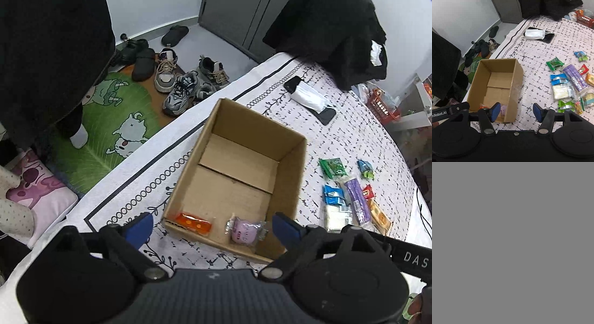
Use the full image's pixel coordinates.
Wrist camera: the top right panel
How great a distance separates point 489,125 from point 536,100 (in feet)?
0.909

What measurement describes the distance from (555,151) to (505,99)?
323mm

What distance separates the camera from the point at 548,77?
337mm

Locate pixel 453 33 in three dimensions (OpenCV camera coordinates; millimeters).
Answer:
(-785, -622, 927)

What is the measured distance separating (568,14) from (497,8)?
1.239m

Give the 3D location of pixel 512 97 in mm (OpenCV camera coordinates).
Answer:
(-2, 49, 268)

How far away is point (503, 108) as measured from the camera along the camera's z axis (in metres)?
0.311

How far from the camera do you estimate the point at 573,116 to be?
72 millimetres

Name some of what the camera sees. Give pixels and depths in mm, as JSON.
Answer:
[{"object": "tablecloth", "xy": [538, 49], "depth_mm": 390}, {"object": "snack packets", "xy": [574, 81], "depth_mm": 269}]

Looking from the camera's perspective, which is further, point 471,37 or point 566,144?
point 471,37

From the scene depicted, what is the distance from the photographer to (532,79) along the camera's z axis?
0.353 m

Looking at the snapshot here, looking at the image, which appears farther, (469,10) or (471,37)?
(471,37)

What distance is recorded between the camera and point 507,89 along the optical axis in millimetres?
367

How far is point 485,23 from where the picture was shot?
122.9 centimetres

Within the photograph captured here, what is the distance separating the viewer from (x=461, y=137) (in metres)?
0.044

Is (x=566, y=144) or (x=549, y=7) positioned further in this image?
(x=549, y=7)

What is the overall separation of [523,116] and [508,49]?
1.054 ft

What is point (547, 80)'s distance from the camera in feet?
1.099
